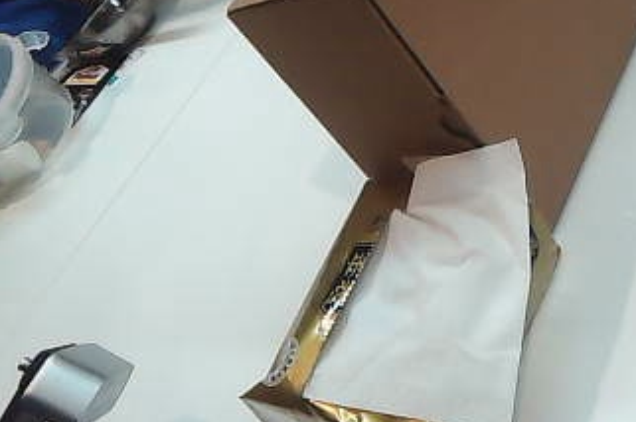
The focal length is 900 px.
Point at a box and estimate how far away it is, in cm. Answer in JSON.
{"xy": [453, 0], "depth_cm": 39.4}
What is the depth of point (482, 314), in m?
0.371
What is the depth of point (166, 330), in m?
0.585
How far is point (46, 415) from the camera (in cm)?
32.9
